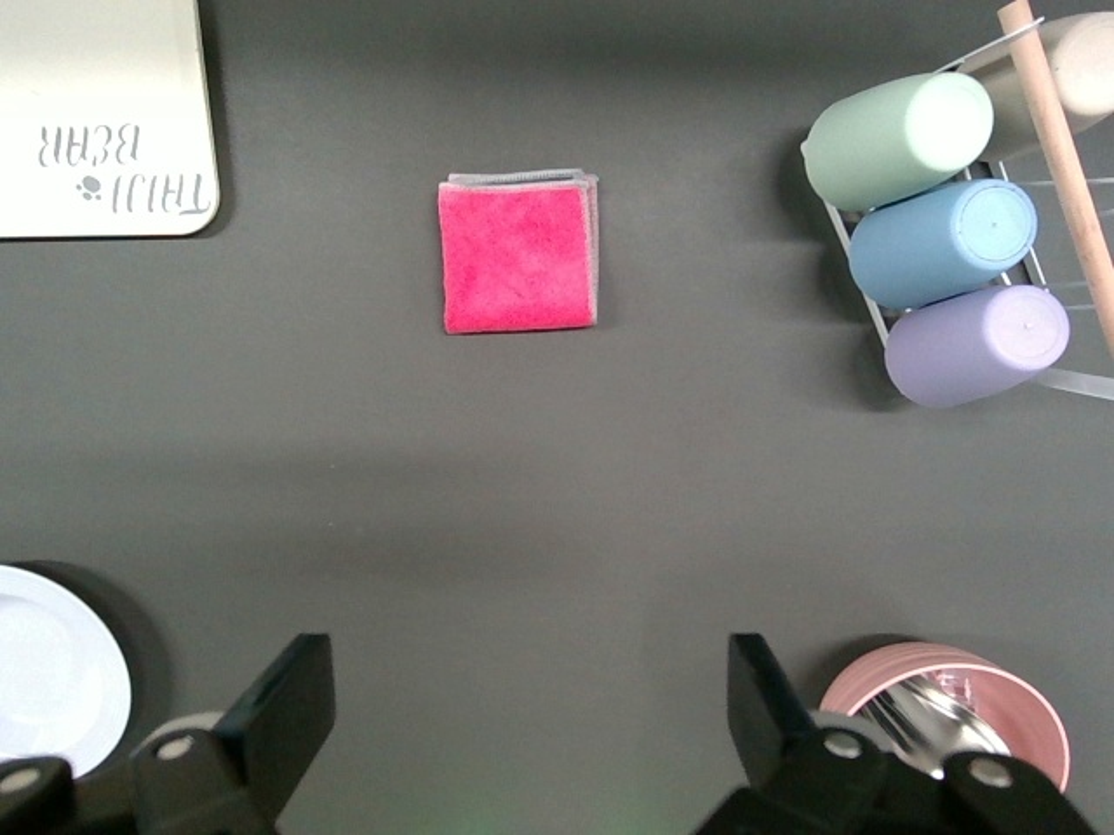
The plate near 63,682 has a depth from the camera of 60.9 cm.
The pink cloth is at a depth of 51.4 cm.
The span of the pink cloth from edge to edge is 11.6 cm.
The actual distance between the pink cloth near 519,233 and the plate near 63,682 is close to 57.7 cm.
